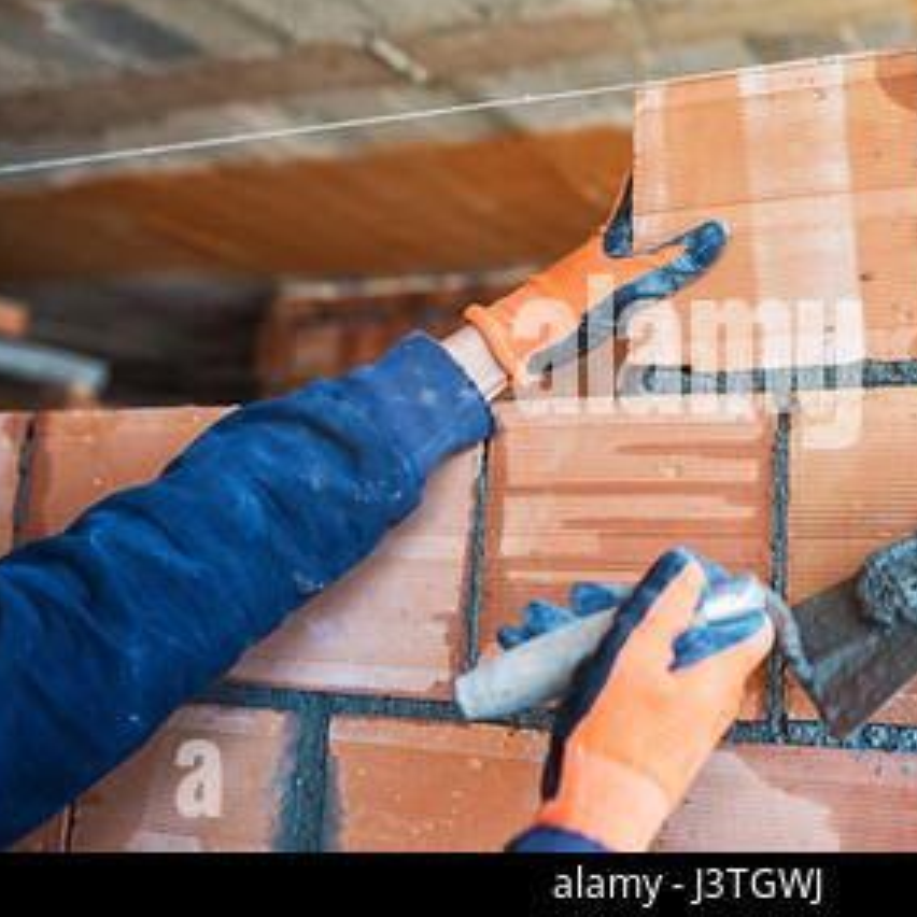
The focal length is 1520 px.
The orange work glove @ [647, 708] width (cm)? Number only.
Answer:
10.2
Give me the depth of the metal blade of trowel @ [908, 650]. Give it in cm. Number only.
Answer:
75.8
